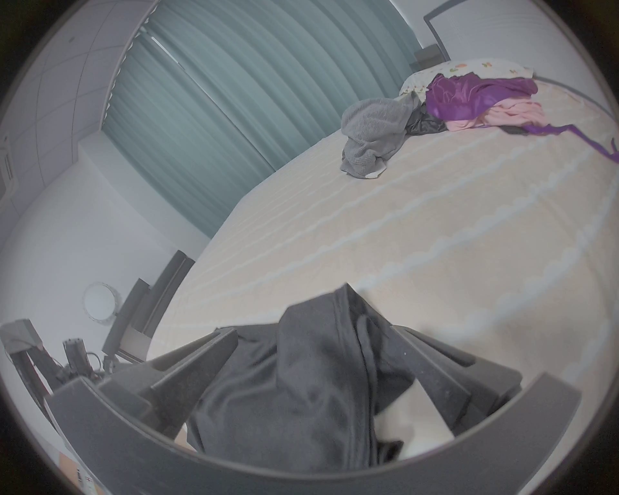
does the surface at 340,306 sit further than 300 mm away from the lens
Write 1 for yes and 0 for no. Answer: 0
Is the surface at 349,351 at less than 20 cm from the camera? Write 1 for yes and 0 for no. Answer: 1
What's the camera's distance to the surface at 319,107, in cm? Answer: About 111.6 cm
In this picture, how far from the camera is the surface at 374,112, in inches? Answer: About 11.5 in
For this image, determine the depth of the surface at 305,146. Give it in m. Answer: About 1.382 m
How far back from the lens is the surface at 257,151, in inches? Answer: About 57.0 in
